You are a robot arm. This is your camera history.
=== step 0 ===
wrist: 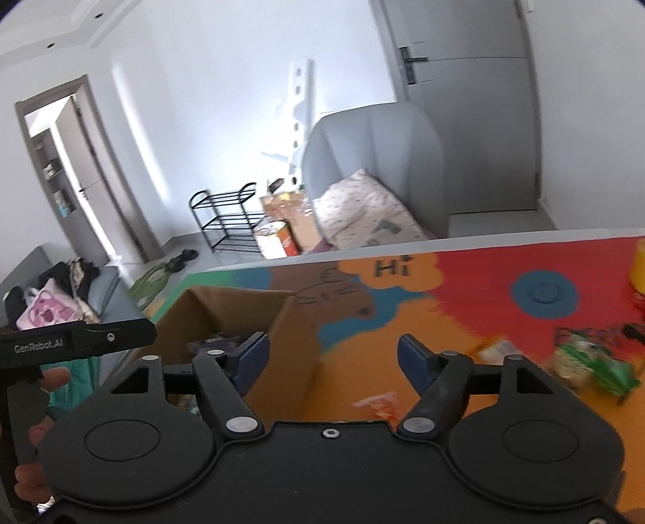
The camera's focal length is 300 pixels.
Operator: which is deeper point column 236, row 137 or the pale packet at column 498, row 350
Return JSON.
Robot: {"answer": "point column 236, row 137"}
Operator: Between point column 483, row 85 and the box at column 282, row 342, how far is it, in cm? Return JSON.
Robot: {"answer_cm": 179}
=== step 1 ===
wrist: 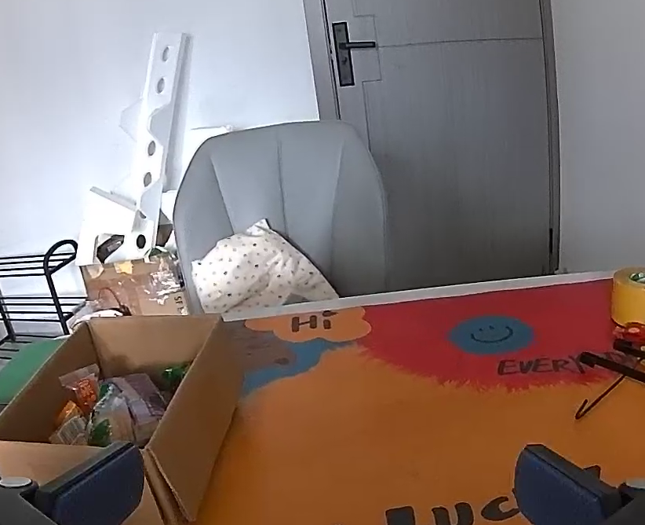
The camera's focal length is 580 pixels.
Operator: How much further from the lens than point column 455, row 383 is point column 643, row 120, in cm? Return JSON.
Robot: {"answer_cm": 75}
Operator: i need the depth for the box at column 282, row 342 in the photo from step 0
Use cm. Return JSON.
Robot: {"answer_cm": 25}
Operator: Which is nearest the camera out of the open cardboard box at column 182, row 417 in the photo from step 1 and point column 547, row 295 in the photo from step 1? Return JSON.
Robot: {"answer": "open cardboard box at column 182, row 417 in the photo from step 1"}
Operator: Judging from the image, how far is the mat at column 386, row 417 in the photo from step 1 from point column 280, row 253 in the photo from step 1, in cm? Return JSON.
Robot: {"answer_cm": 75}
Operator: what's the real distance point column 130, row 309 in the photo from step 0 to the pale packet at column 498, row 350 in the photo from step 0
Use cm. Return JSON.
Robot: {"answer_cm": 180}
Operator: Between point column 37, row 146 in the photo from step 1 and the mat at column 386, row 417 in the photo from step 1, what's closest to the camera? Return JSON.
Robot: {"answer": "mat at column 386, row 417 in the photo from step 1"}
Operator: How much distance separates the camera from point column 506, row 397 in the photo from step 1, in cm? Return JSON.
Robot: {"answer_cm": 53}
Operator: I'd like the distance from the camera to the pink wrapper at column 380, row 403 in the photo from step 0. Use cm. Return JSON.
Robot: {"answer_cm": 27}
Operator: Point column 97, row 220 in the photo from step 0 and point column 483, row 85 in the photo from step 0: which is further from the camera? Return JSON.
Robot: {"answer": "point column 97, row 220 in the photo from step 0"}
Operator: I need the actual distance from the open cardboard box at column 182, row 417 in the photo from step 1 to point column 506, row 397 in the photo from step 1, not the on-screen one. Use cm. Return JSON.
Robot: {"answer_cm": 30}
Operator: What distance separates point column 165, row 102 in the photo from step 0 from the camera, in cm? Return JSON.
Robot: {"answer_cm": 187}
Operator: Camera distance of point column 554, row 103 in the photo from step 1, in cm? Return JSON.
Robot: {"answer_cm": 201}
